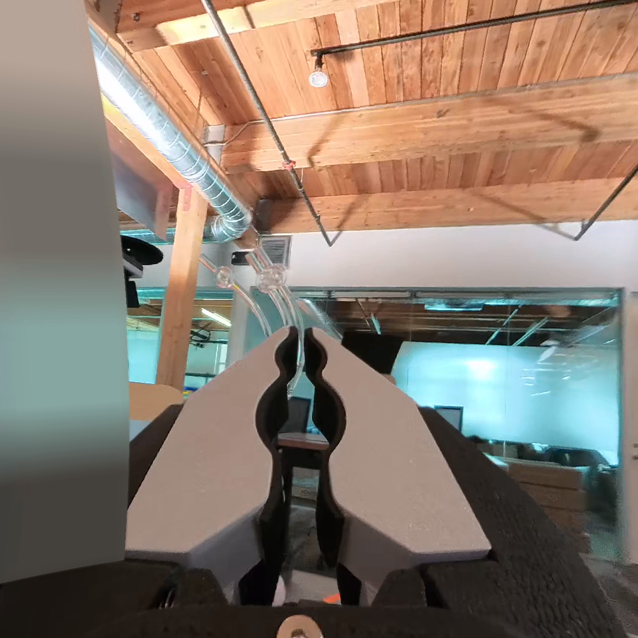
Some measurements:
From the lens, point (623, 569) is about 3.1 m away.
Point (487, 340) has a depth from the camera of 4.1 m.
Point (623, 569) lies at a distance from point (354, 489) of about 4.4 m.
Along the viewing axis, point (518, 375) lies beyond point (354, 489) by 3.8 m.
From where the picture was taken, point (584, 420) is about 3.7 m away.
In camera coordinates, point (533, 183) has a depth of 4.2 m.
The z-distance from the camera to point (546, 16) is 2.6 m.
In the real scene, point (487, 340) and point (518, 375) are separated by 0.4 m, point to point.
